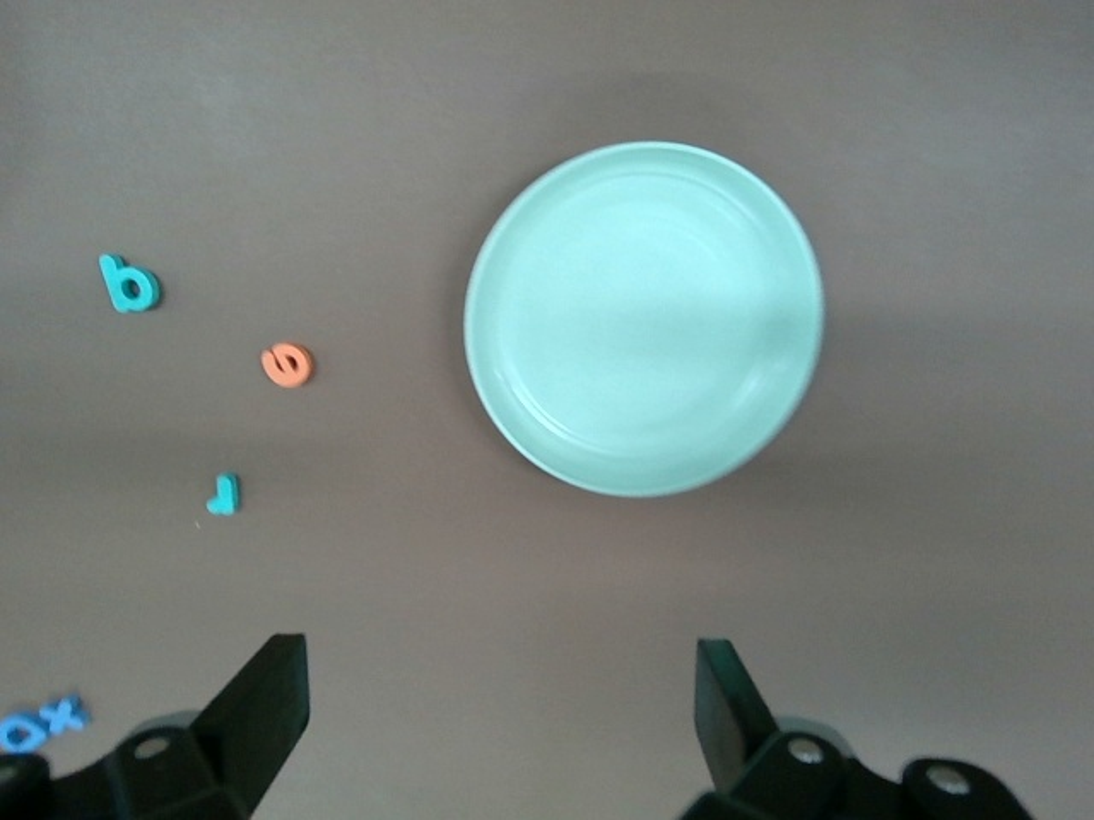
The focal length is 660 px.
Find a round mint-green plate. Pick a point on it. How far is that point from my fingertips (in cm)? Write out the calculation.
Where the fingertips would meet: at (507, 653), depth ≈ 16.4 cm
Round mint-green plate: at (643, 316), depth ≈ 38.7 cm
Ahead = object depth - fingertip depth = 38.7 - 16.4 = 22.3 cm
Right of the fingertips ≈ 6.5 cm
Down from the fingertips ≈ -11.6 cm
Distance = √(ahead² + right² + down²) = √(22.3² + 6.5² + (-11.6)²) = 26.0 cm
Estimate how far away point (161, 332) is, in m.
0.39
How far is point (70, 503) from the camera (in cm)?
42.0
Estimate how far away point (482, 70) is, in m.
0.35
